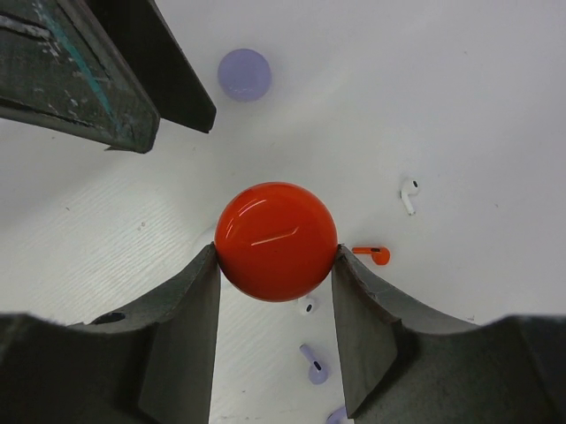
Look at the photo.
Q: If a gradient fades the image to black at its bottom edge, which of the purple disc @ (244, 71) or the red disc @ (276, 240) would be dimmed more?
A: the red disc
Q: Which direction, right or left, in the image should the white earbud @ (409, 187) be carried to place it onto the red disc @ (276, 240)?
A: left
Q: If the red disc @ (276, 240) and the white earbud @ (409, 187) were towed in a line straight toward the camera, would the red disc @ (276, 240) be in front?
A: yes
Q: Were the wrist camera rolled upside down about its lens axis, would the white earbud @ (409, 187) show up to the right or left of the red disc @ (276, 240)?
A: left
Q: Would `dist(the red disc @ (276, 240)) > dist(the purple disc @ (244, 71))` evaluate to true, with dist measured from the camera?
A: no
